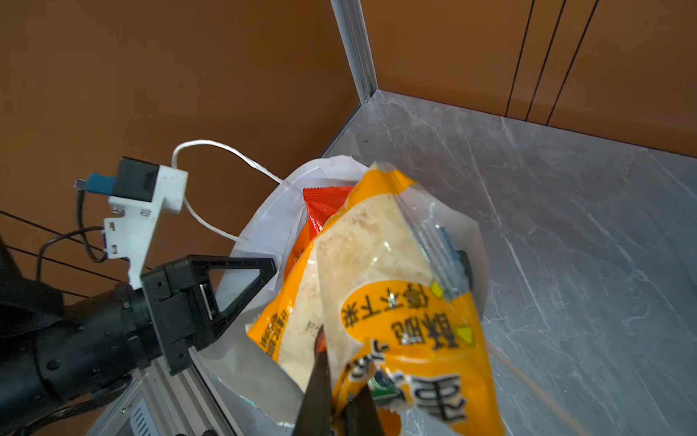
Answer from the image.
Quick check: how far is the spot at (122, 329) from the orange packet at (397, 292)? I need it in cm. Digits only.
19.7
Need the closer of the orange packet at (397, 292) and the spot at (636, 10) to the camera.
orange packet at (397, 292)
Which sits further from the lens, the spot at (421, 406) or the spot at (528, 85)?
spot at (528, 85)
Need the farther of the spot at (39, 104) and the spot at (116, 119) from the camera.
spot at (116, 119)
